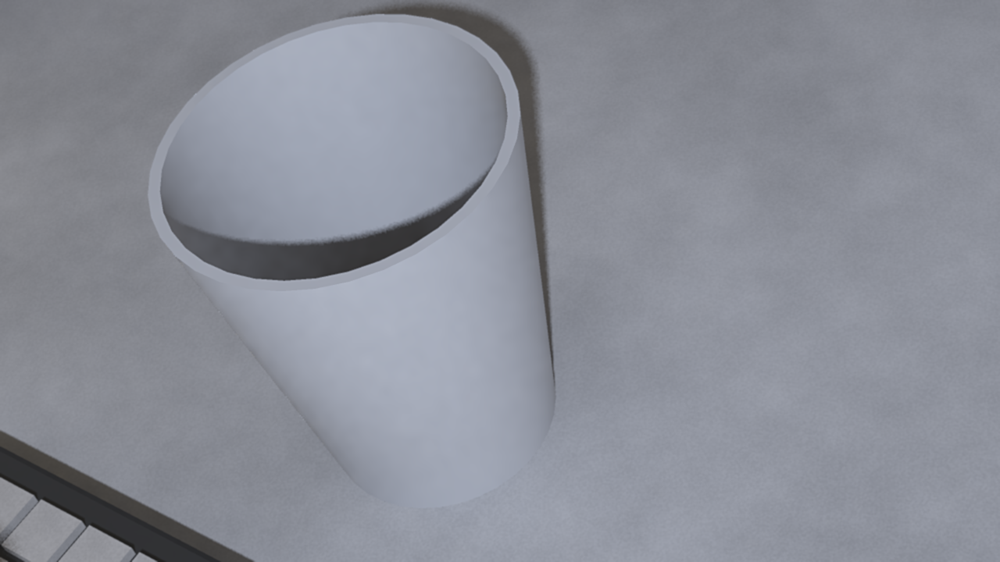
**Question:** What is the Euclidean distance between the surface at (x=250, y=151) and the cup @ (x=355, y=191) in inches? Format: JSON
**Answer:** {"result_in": 1.4}

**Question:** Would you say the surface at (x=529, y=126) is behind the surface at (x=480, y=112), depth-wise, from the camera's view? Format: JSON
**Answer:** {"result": true}

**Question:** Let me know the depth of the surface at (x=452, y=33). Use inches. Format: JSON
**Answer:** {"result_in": 17.2}

